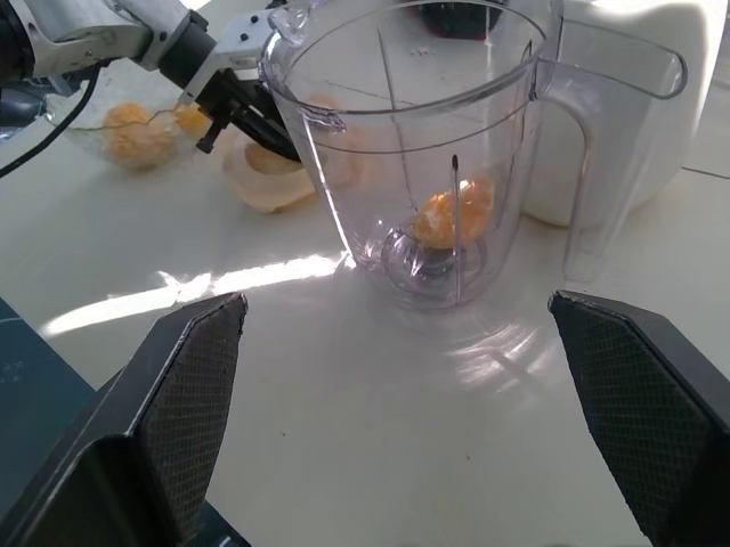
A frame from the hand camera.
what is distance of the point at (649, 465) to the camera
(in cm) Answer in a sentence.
The camera is 6.8 centimeters from the point at (649, 465).
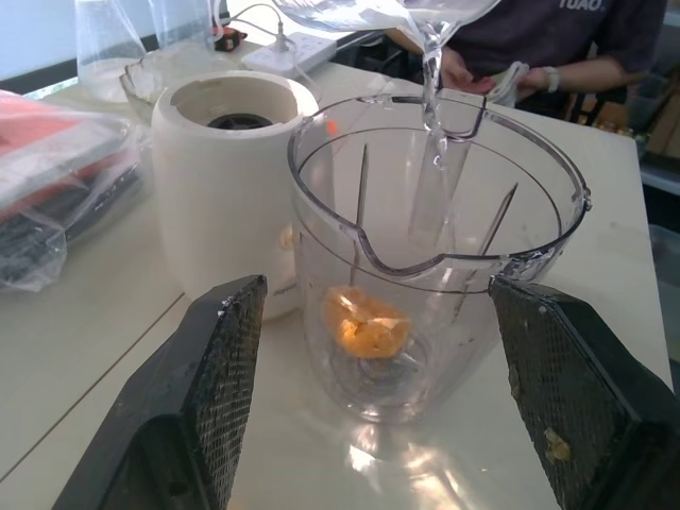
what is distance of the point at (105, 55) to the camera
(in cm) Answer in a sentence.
The camera is 54.8 centimeters from the point at (105, 55).
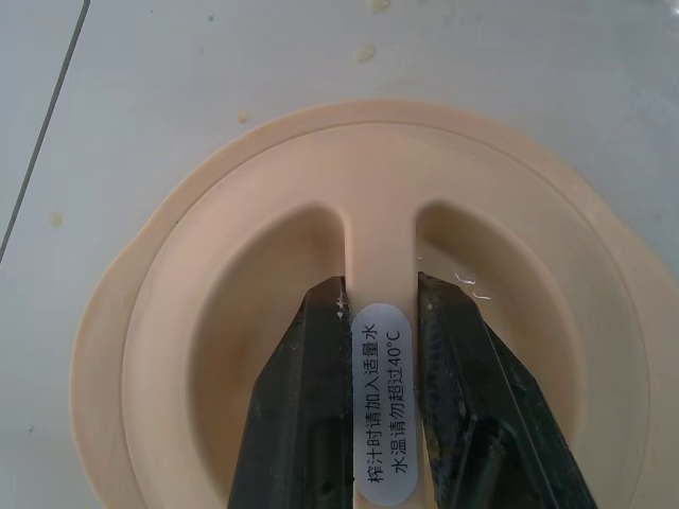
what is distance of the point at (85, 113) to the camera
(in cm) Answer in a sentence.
The camera is 14.6 centimeters from the point at (85, 113).
